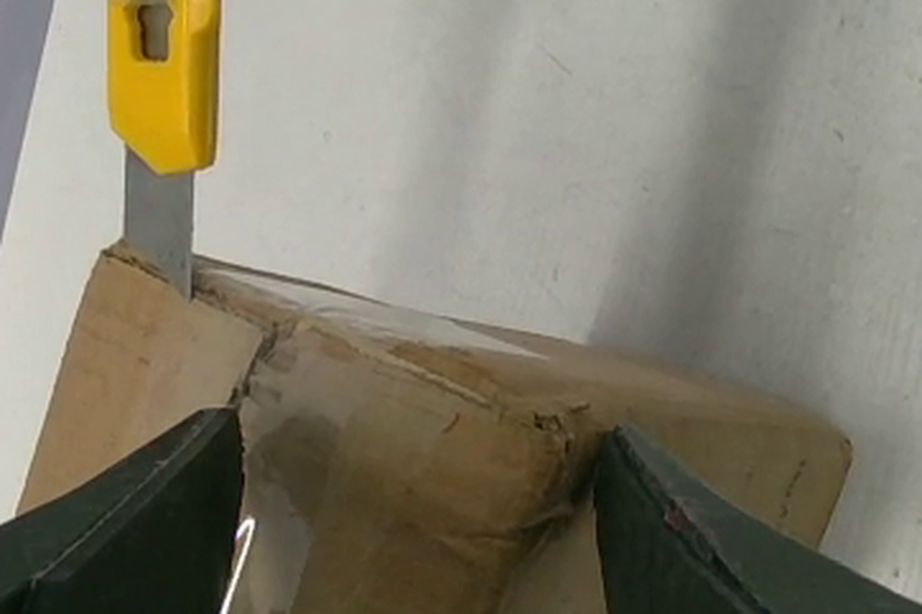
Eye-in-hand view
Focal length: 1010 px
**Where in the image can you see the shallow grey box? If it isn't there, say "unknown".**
unknown

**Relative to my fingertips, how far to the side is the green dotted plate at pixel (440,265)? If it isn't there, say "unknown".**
unknown

**Do you have the express box in sight? Return a boolean.**
True

